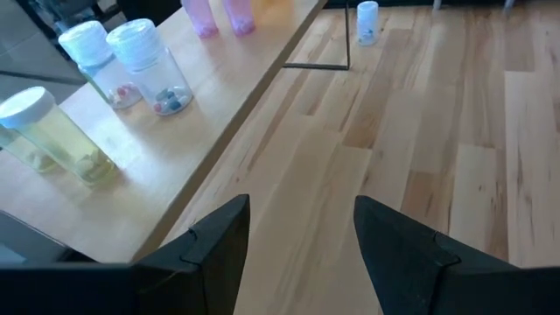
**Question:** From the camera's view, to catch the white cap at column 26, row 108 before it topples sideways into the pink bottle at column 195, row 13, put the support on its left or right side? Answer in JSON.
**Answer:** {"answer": "right"}

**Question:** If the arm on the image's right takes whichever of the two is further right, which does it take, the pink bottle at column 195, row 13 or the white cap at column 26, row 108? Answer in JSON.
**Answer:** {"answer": "the pink bottle"}

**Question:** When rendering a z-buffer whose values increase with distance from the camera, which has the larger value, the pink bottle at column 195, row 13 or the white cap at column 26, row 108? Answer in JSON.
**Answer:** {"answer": "the pink bottle"}

